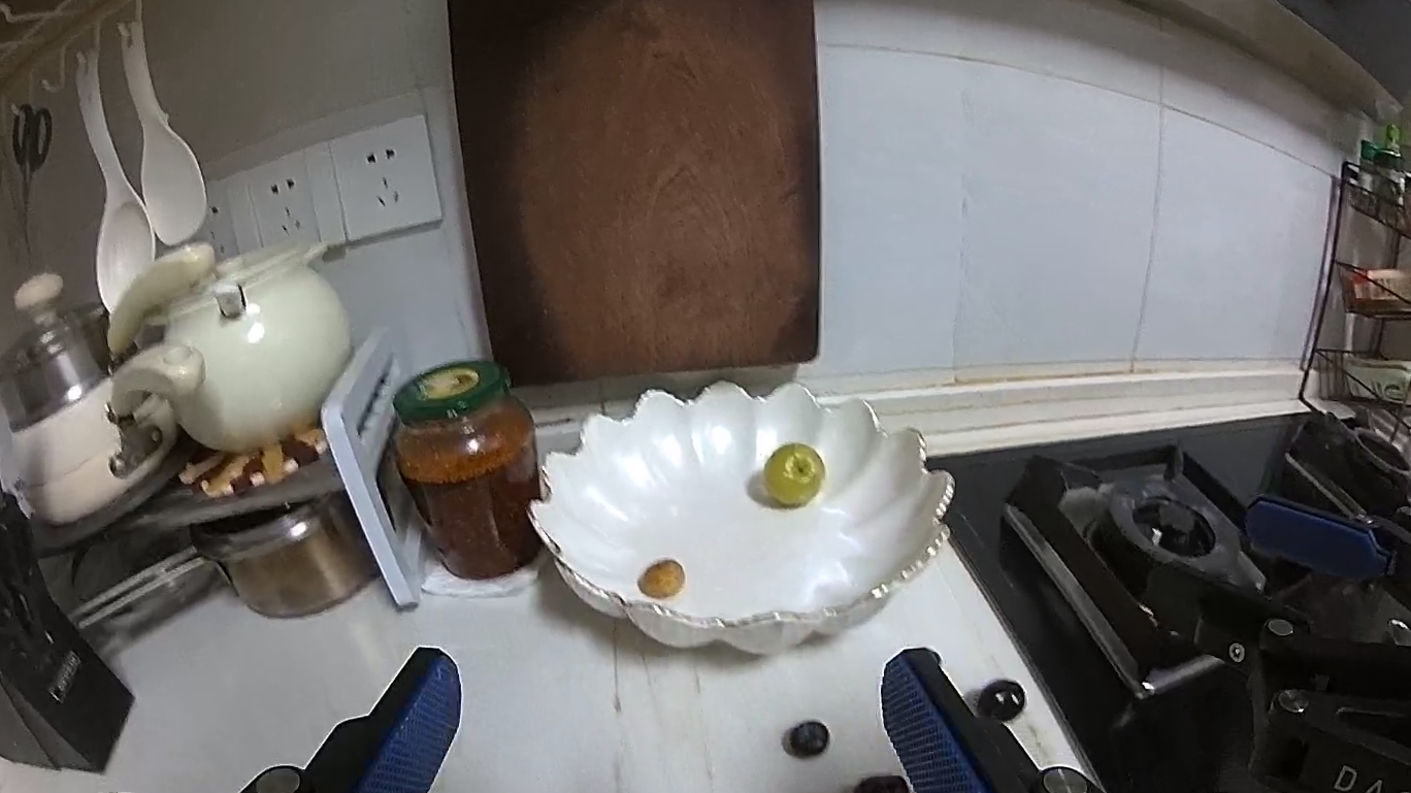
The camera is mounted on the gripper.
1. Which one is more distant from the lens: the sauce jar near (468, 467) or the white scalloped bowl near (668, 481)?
The white scalloped bowl is further away.
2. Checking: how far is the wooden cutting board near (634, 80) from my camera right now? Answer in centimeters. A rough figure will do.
39 cm.
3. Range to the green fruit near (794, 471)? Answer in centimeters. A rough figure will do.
47 cm, roughly.
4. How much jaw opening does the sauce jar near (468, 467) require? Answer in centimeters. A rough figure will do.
I'd say 9 cm.
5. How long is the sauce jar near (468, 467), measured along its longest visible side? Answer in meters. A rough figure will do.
It's about 0.16 m long.
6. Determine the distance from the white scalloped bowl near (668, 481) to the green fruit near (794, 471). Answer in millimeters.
Roughly 106 mm.
